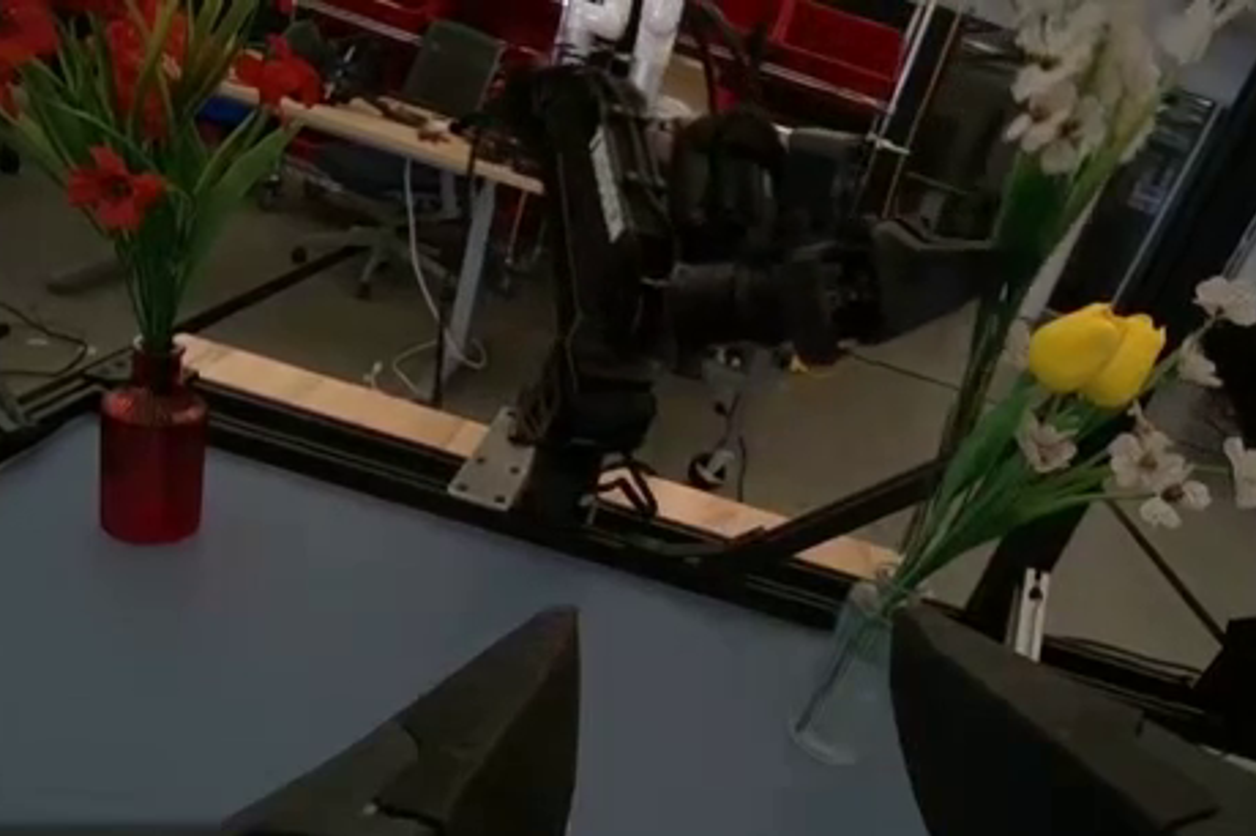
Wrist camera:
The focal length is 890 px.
Input: To shove the red blossom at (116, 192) toward the middle of the image, which side of it do you press on, right or left?
1. left 2. right
Output: 1
Input: Should a person facing the camera turn left to look at the red vase?
1. yes 2. no
Output: 2
